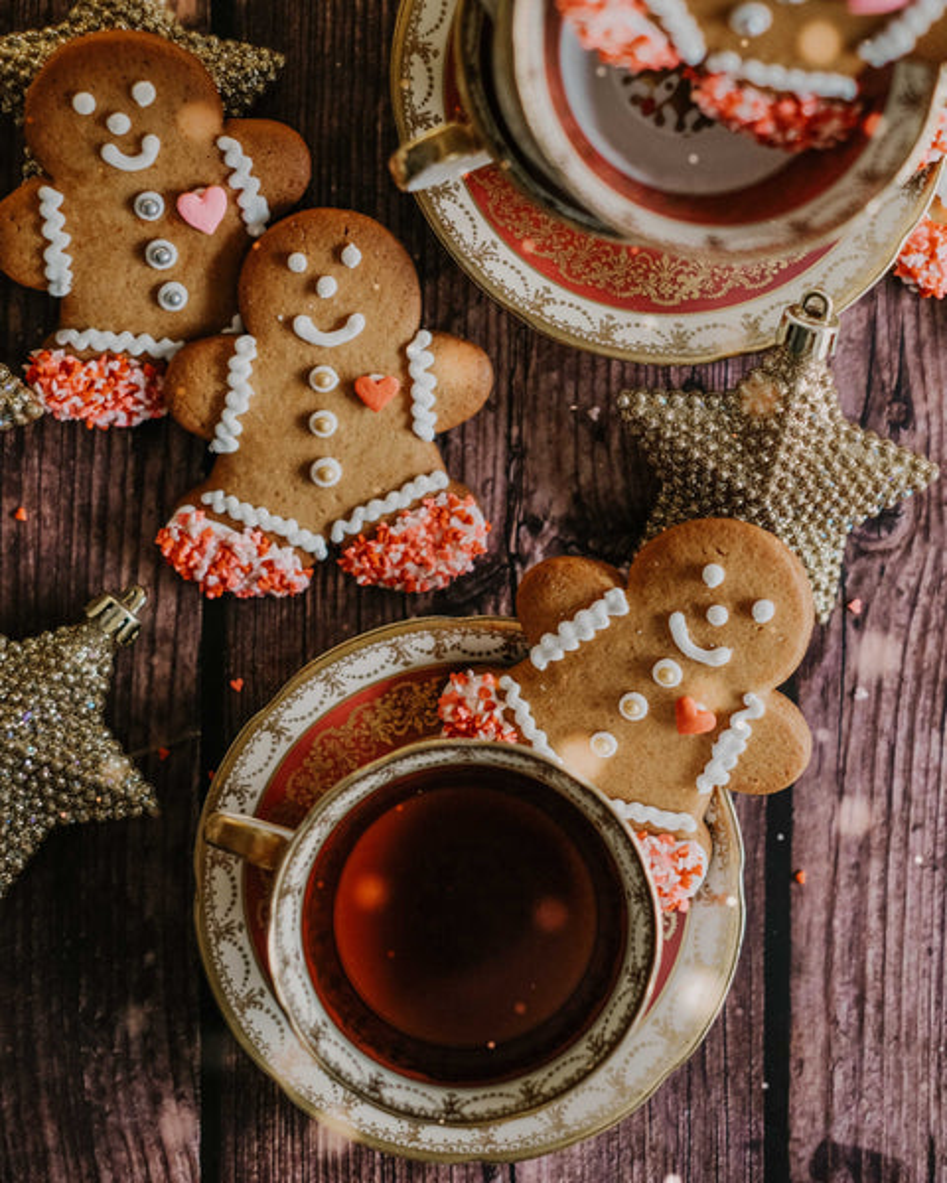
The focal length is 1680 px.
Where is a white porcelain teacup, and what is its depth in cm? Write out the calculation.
Pixel: (458, 929)
Edge pixels: (206, 835), (652, 984)
Span in pixels = √((652 − 206)² + (984 − 835)²) = 470 px
Actual span ≈ 12.4 cm
Depth = focal length × actual span ÷ span in pixels = 1680 × 12.4 ÷ 470 = 44.3 cm
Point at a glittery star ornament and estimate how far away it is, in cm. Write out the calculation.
Pixel: (774, 450)
Edge pixels: (620, 399), (920, 489)
Span in pixels = √((920 − 620)² + (489 − 399)²) = 313 px
Actual span ≈ 8.4 cm
Depth = focal length × actual span ÷ span in pixels = 1680 × 8.4 ÷ 313 = 45.1 cm
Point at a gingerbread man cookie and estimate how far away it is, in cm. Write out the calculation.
Pixel: (657, 681)
Edge pixels: (551, 756), (807, 582)
Span in pixels = √((807 − 551)² + (756 − 582)²) = 310 px
Actual span ≈ 8.2 cm
Depth = focal length × actual span ÷ span in pixels = 1680 × 8.2 ÷ 310 = 44.4 cm
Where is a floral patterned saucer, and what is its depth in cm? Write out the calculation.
Pixel: (338, 744)
Edge pixels: (251, 720), (642, 1103)
Span in pixels = √((642 − 251)² + (1103 − 720)²) = 547 px
Actual span ≈ 14.7 cm
Depth = focal length × actual span ÷ span in pixels = 1680 × 14.7 ÷ 547 = 45.1 cm
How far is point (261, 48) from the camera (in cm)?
46.9
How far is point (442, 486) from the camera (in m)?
0.465
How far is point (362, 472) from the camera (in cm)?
46.2
